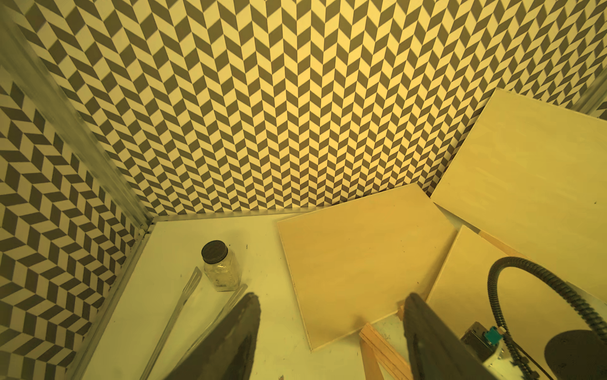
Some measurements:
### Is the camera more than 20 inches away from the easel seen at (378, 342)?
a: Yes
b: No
b: No

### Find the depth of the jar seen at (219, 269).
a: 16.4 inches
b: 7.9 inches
a: 16.4 inches

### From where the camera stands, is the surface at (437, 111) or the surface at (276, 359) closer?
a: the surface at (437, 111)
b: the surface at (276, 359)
b: the surface at (276, 359)

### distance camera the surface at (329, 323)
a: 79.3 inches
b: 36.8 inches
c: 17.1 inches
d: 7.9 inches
c: 17.1 inches

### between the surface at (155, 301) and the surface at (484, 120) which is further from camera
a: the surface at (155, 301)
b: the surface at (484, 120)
b: the surface at (484, 120)

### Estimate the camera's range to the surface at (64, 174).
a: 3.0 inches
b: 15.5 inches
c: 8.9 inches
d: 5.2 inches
b: 15.5 inches

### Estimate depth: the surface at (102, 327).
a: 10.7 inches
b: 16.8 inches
b: 16.8 inches

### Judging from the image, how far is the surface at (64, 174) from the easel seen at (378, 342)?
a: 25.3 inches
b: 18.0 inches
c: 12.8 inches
a: 25.3 inches

